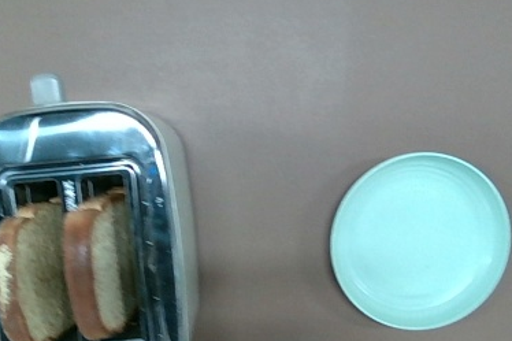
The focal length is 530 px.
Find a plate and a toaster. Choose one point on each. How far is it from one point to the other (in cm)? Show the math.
Plate: pixel (420, 226), depth ≈ 59.6 cm
Toaster: pixel (65, 151), depth ≈ 40.2 cm
Offset across the image ≈ 34.3 cm
Depth offset = 59.6 - 40.2 = 19.4 cm
Total distance = √(offset across the image² + depth offset²) = √(34.3² + 19.4²) = 39.4 cm
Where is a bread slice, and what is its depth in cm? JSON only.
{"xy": [32, 297], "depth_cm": 39.1}
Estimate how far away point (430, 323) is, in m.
0.601
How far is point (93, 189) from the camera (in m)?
0.440
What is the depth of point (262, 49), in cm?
56.9
